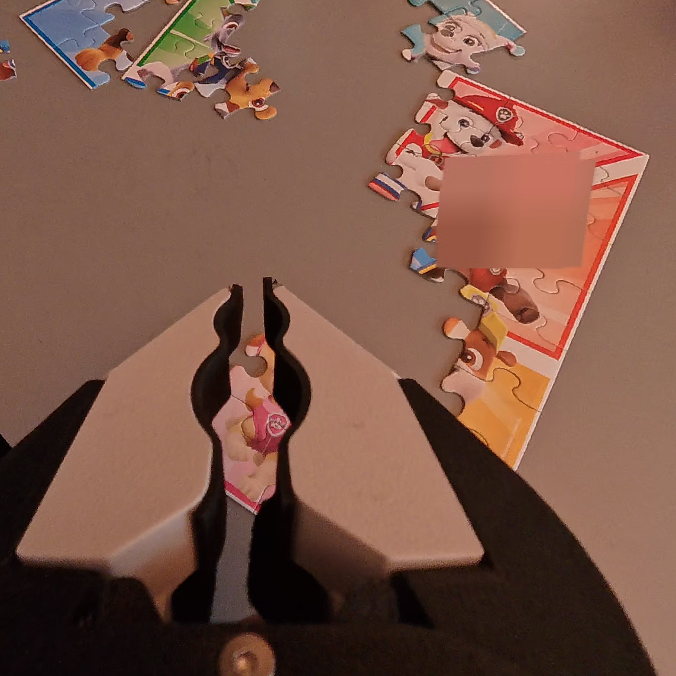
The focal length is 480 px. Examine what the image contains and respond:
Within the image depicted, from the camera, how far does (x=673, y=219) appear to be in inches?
10.73

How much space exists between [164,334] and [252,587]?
0.382ft

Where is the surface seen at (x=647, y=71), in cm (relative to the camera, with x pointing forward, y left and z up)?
(31.5, -17.4, 15.5)

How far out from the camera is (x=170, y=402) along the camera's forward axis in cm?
8.5

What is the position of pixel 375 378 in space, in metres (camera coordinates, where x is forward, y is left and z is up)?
(0.099, -0.006, -0.008)

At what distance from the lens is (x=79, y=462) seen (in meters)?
0.070

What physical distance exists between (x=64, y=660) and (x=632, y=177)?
316mm

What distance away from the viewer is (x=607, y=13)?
331 millimetres

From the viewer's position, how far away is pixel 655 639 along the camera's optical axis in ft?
0.633

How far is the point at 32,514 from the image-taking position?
2.42 inches

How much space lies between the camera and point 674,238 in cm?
26.8

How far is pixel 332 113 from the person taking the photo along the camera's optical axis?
0.267m

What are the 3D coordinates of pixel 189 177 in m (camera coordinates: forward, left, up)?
(0.236, 0.079, 0.083)

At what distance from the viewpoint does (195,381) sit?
0.296 ft
